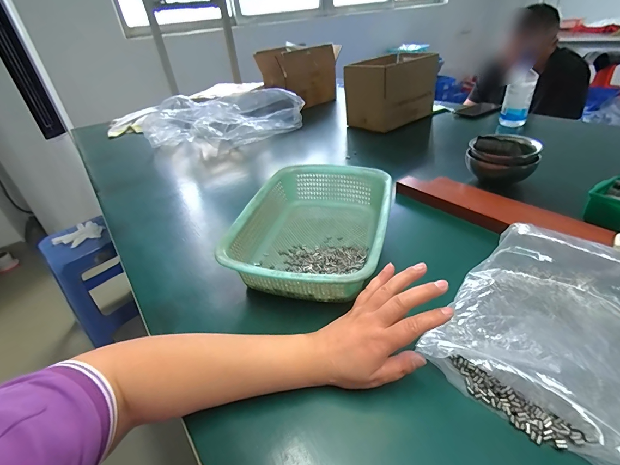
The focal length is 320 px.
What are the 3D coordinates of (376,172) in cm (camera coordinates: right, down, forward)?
(11.9, -10.7, 56.7)

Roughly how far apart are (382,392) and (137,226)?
0.591 meters

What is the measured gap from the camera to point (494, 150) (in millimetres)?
621

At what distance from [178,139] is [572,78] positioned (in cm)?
157.5

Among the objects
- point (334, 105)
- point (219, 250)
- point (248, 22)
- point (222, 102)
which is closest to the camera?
point (219, 250)

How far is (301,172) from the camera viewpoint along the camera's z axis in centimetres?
61.3

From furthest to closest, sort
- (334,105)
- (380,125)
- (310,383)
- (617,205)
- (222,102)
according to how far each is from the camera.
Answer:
(334,105), (222,102), (380,125), (617,205), (310,383)

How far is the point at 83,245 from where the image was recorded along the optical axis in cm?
122.5

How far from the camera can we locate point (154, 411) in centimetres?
28.8

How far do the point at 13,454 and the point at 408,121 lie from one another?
3.658ft

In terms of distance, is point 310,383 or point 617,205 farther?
point 617,205

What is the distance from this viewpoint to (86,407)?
0.243 m

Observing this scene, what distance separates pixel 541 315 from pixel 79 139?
1562 mm

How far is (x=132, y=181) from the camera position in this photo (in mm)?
878

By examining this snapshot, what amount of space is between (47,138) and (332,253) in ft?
6.919

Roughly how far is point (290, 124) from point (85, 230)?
3.033ft

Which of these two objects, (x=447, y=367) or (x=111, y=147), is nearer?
(x=447, y=367)

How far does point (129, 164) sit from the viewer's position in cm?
99.5

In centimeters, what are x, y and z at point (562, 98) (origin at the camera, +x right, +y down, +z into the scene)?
(107.0, -56.7, 134.1)

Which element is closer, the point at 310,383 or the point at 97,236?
the point at 310,383

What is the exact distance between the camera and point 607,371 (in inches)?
11.70

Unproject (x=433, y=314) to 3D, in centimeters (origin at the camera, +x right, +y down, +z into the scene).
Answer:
(11.8, 7.8, 30.1)

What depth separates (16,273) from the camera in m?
1.990
